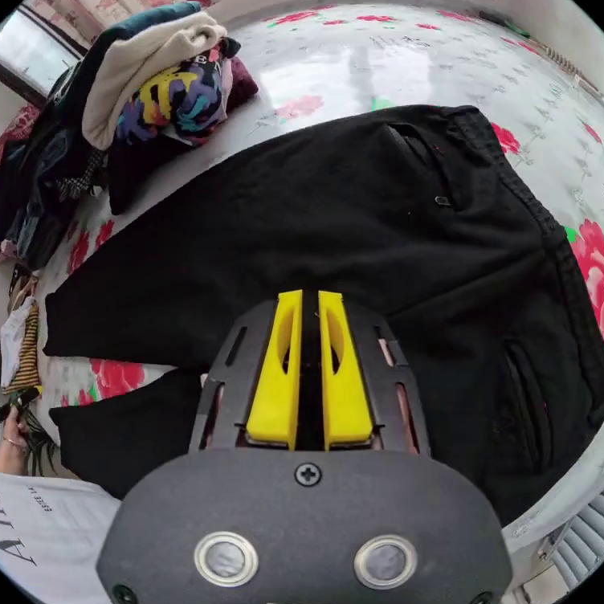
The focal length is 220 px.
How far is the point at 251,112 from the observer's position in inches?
12.97

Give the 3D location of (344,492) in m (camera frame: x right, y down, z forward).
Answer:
(0.009, 0.042, 0.038)

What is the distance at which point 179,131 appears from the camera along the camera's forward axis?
0.29m

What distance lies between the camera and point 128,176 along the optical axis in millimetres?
330

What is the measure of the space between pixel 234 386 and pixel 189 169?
41.8 centimetres

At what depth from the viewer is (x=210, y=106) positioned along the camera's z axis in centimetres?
25.5

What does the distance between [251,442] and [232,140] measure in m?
0.43

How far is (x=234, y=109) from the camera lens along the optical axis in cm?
34.6

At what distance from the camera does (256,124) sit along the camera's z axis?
0.32m

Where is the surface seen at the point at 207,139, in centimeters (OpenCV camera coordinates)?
(-17.8, -30.5, 33.6)

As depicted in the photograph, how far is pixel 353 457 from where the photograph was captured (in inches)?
1.78

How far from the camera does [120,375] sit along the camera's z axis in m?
0.29

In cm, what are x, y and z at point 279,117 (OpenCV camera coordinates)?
(-3.7, -31.3, 30.7)

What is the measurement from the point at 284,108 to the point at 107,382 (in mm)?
584

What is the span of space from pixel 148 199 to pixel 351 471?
0.51 meters

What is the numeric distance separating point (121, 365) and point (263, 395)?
0.37 m

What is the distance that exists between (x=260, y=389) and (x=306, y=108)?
421 mm

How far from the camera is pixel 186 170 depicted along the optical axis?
13.30 inches
